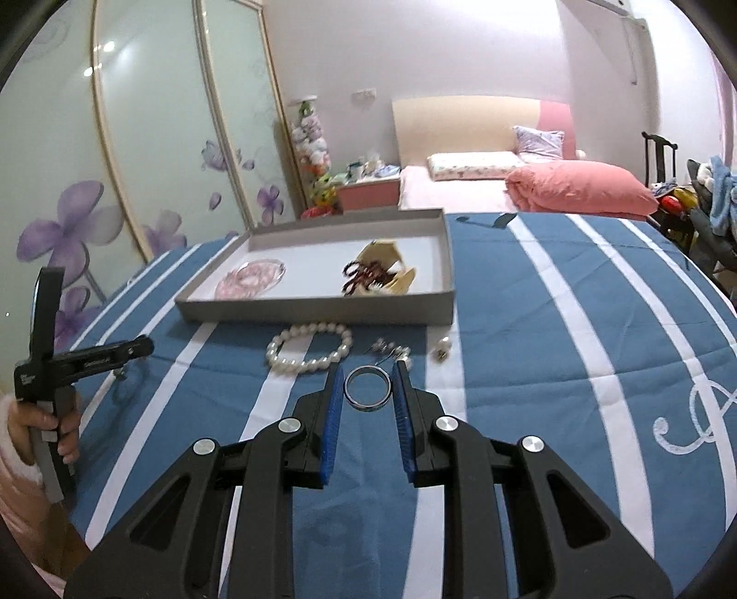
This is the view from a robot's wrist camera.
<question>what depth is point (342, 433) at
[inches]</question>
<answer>approx. 6.9 in</answer>
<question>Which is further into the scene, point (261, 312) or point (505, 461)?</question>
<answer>point (261, 312)</answer>
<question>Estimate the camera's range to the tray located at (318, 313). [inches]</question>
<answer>approx. 10.1 in</answer>
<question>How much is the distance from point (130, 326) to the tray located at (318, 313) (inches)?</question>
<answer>approx. 13.8 in</answer>
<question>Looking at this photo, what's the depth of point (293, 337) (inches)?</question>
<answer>approx. 10.4 in</answer>
